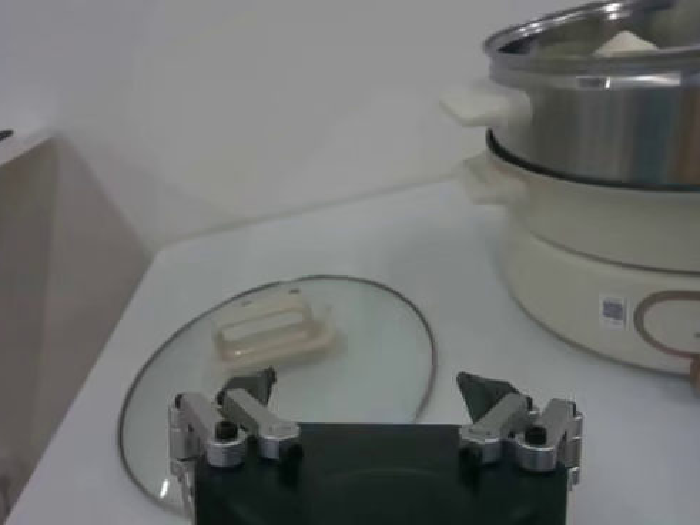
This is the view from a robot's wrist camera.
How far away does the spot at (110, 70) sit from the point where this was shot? 0.60 m
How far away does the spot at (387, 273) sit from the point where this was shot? 0.53 m
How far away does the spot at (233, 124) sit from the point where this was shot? 0.65 m
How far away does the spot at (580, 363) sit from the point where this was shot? 0.36 m
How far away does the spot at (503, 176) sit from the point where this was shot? 0.35 m
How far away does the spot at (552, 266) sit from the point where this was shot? 0.35 m
